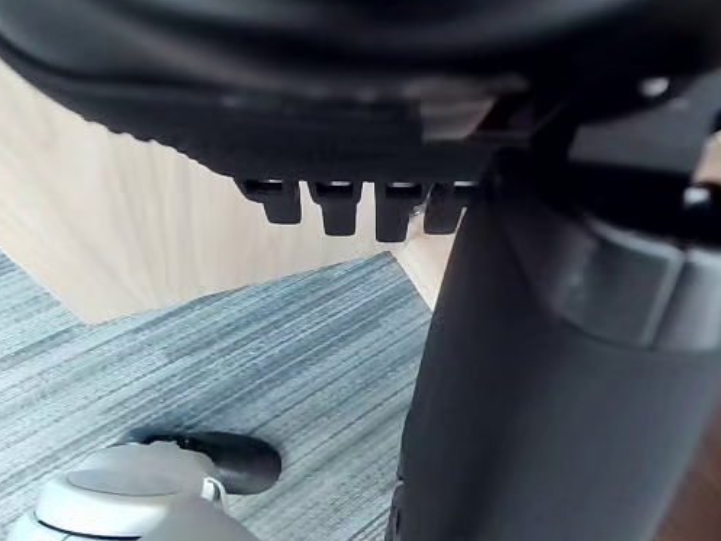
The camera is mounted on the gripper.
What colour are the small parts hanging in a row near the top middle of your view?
Black
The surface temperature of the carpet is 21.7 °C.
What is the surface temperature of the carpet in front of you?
The carpet's surface temperature is 21.7 °C.
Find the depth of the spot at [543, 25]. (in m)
0.041 meters
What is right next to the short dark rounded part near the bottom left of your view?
A smooth white rounded object
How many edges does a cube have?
Twelve edges
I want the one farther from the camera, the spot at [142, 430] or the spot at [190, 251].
The spot at [142, 430]
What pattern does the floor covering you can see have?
It has streaky stripes in shades of grey and blue-grey.
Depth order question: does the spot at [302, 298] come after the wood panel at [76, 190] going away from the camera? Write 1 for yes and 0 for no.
1
